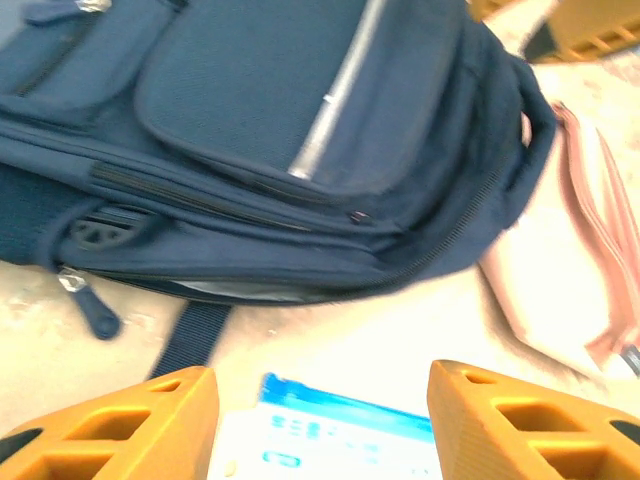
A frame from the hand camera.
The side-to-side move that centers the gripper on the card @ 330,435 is 0.6 cm to the right.
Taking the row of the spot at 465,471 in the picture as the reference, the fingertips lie above it.
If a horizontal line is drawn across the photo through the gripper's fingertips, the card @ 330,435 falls below it.
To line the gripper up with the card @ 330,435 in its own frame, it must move 10.4 cm down.
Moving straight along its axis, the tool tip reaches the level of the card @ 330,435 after 6.3 cm.
